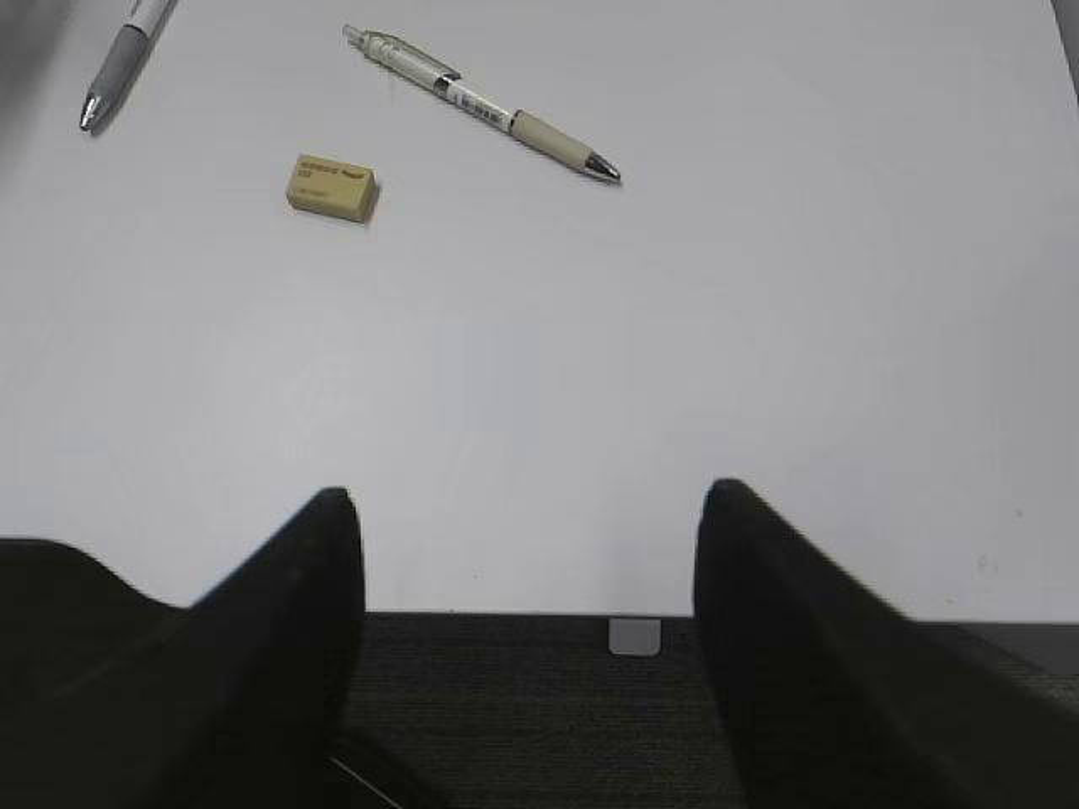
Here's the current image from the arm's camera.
Can u tell how long the eraser is
Use centimeters. -> 3.4 centimeters.
Would the eraser go between two walls 5 centimeters apart? -> Yes.
